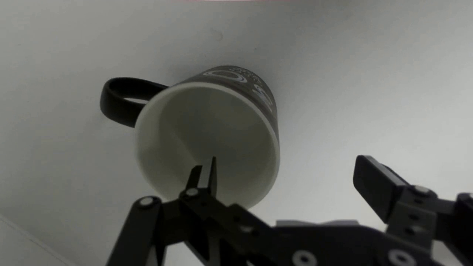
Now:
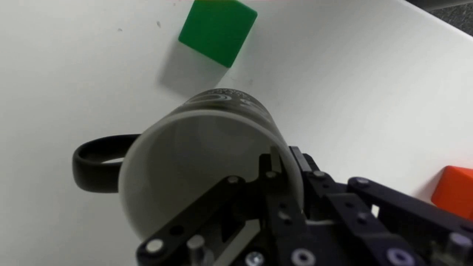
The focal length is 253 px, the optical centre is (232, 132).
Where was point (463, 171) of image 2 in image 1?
out of view
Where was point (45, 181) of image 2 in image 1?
[12, 36]
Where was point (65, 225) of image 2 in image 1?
[28, 104]
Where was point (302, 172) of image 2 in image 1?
on the gripper
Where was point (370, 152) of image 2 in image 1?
[444, 119]
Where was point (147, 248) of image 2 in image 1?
on the gripper
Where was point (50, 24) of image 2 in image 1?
out of view
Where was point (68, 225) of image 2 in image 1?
[31, 105]
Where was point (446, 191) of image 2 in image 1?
out of view
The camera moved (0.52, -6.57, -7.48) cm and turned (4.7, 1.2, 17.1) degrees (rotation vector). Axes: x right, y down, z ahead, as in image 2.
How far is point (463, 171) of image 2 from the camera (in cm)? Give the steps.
Same point in image 1: out of view, so can't triangulate
Depth by eye ~ 27.6 cm
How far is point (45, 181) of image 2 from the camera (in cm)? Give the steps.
Same point in image 1: (12, 36)
Lens distortion: small
With the camera's turn undone = (12, 36) rotated by (-4.7, -1.2, -17.1) degrees = (-9, 126)
Parallax in y = 126 - 181 = -55 px
Pixels from centre = 126 - 132 = -6 px
Depth = (focal length * move down - pixels from centre * move ahead) / parallax = (253 * (-6.57) - (-6) * (-7.48)) / (-55) = (-1662.21 - 44.88) / (-55) = -1707.09 / (-55) = 31.0 cm
